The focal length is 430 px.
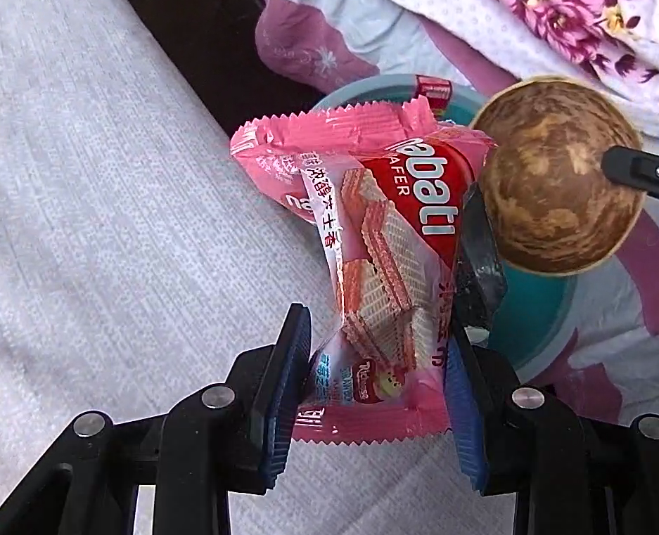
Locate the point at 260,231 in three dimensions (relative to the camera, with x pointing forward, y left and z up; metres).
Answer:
(0.180, 0.029, 0.015)

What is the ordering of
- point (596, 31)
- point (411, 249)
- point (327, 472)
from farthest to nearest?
point (596, 31) → point (327, 472) → point (411, 249)

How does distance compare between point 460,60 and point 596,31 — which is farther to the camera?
point 460,60

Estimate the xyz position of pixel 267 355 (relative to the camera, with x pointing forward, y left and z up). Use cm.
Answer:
(9.7, 1.4, -2.0)

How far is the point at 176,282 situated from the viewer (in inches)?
6.55

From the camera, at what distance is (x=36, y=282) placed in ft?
0.496

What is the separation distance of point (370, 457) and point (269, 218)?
0.107 m

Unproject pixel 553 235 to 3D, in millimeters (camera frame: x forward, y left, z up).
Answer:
(204, -117, 14)

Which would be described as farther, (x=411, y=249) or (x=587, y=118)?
(x=587, y=118)

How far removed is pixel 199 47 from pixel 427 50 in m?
0.643

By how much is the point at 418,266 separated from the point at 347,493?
0.105 meters

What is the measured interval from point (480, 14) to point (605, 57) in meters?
0.114

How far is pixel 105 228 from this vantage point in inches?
6.53

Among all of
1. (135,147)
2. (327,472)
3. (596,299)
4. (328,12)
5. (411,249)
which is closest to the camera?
(411,249)

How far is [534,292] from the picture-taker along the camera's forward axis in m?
0.324

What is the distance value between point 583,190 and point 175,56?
0.884 meters

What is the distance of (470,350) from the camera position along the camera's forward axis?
9.5 centimetres

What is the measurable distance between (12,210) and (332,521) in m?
0.188

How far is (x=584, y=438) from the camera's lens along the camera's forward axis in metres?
0.064

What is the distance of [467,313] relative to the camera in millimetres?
113

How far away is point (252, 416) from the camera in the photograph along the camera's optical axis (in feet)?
0.260

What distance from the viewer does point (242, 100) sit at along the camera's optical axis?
82.0 cm
